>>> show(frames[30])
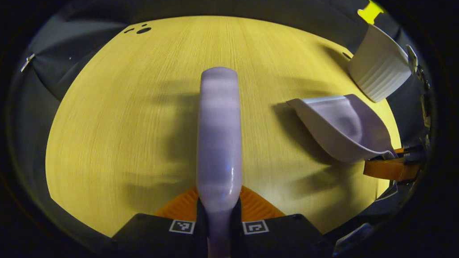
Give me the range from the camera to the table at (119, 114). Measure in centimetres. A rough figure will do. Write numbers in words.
seventeen centimetres

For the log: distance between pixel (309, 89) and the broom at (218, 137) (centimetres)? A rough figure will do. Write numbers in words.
twenty-two centimetres

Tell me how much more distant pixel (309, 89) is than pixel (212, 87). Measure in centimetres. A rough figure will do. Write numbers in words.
eleven centimetres

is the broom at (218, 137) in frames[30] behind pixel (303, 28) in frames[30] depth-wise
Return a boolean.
false

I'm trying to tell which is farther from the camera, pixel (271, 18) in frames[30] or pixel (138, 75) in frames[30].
pixel (271, 18) in frames[30]

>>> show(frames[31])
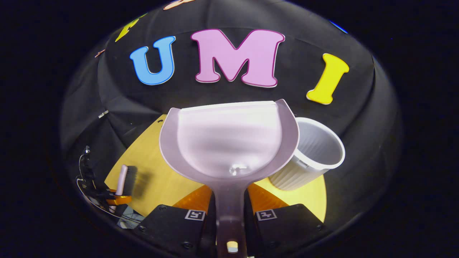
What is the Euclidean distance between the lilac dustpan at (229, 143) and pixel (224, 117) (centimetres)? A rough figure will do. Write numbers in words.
five centimetres

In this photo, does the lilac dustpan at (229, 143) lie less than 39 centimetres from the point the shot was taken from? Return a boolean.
true

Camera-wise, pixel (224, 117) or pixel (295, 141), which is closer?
pixel (295, 141)

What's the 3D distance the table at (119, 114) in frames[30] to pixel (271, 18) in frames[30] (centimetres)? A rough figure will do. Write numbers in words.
sixty centimetres

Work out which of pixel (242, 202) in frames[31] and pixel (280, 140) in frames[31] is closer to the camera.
pixel (242, 202) in frames[31]

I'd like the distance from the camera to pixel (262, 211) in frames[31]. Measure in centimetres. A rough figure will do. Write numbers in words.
seven centimetres

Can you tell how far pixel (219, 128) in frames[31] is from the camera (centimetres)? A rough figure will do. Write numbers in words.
seventeen centimetres

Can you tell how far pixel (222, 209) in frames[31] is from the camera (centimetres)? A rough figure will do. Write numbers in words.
eight centimetres

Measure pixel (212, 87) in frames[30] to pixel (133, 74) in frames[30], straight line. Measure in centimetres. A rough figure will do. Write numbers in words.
twenty centimetres

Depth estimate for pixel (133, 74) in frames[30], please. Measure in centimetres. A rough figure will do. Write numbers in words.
twenty-one centimetres

